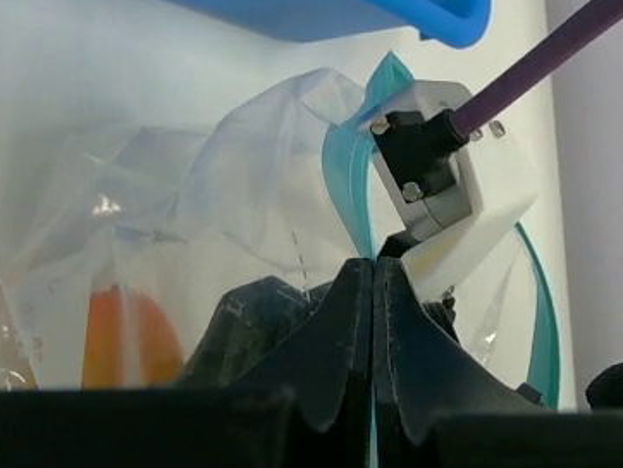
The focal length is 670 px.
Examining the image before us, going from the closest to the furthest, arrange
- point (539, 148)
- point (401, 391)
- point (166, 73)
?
1. point (401, 391)
2. point (166, 73)
3. point (539, 148)

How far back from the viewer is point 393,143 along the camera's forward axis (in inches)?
6.83

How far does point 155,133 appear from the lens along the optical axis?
0.357 metres

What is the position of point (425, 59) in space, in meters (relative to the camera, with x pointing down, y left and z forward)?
(-0.150, -0.098, 0.562)

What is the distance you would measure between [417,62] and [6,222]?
362 mm

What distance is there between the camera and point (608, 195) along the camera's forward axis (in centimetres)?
75.0

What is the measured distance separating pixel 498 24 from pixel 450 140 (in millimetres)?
567

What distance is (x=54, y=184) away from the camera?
31.6 centimetres

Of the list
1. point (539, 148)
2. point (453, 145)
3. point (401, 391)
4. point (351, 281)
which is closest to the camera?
point (401, 391)

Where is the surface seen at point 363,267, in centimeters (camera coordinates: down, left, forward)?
(0.7, -1.1, 14.0)

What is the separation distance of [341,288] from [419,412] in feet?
0.174

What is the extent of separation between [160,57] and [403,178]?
0.760 ft

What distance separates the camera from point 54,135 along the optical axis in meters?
0.318

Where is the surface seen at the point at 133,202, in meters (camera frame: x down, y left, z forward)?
(-0.016, 0.087, 0.340)

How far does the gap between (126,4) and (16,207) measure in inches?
4.82

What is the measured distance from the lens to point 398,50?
1.744 ft

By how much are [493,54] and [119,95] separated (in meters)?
0.434

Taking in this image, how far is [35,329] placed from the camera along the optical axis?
301 millimetres

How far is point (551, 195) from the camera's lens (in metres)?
0.735

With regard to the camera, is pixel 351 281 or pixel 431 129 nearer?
pixel 351 281

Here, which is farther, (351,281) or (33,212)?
(33,212)

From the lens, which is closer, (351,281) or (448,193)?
(351,281)

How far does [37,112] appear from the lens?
313 millimetres
